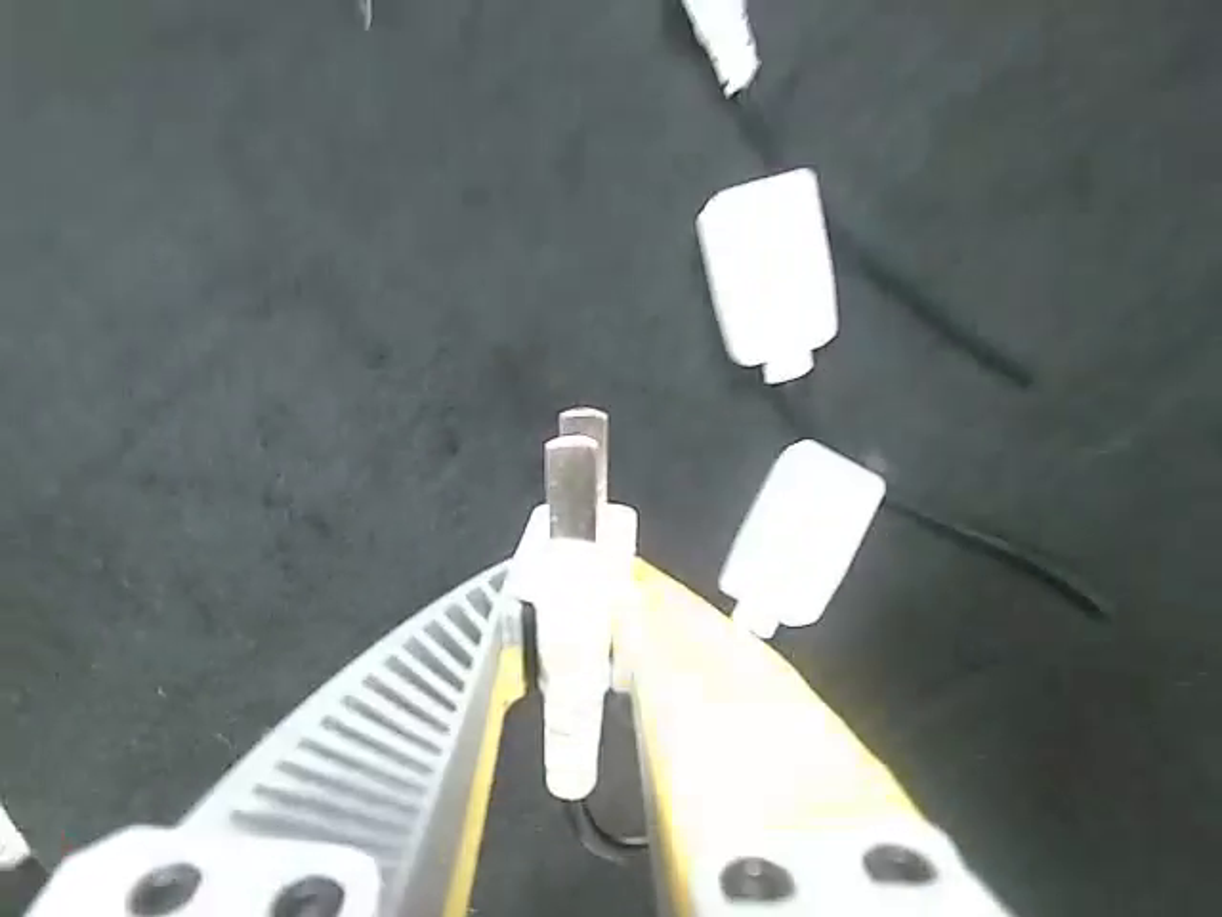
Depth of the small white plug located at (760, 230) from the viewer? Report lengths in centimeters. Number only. 25.4
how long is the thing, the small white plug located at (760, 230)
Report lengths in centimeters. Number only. 6.1
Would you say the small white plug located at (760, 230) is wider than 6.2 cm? Nope.
